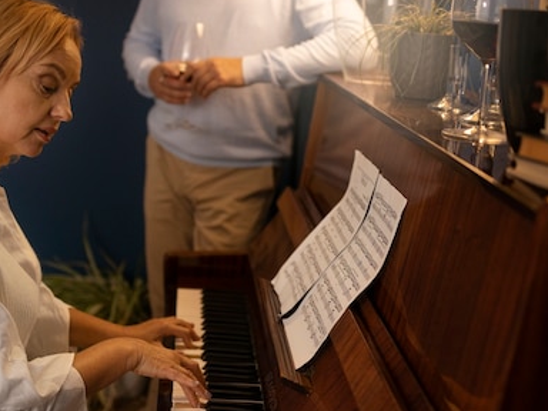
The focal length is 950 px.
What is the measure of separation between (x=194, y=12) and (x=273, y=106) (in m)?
0.39

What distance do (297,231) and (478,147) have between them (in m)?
0.71

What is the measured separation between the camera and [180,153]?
2.98 m

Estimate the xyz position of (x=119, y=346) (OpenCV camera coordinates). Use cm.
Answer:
(-26, 24, 161)

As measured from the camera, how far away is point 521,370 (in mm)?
902

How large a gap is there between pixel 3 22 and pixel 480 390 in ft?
3.35

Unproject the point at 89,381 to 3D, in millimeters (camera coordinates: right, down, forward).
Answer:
(-302, 288, 1557)

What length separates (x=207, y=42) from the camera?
116 inches

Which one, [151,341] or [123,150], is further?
[123,150]

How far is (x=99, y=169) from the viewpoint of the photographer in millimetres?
3845

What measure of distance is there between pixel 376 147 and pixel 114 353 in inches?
23.4

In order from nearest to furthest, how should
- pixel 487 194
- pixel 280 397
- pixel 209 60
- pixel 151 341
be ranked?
pixel 487 194, pixel 280 397, pixel 151 341, pixel 209 60

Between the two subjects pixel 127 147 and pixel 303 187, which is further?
pixel 127 147

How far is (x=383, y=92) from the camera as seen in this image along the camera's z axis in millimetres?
2139

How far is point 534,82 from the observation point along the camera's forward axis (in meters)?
1.10

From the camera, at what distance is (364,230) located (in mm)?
1584

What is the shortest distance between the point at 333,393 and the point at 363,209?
37 cm

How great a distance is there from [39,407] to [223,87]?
154cm

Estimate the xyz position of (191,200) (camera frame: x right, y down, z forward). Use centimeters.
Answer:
(-26, -2, 302)

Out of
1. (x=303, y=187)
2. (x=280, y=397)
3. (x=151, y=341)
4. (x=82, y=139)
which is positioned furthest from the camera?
(x=82, y=139)

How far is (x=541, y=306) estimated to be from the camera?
34.9 inches

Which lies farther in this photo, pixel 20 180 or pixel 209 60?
pixel 20 180

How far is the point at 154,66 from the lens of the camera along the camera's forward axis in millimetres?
2901
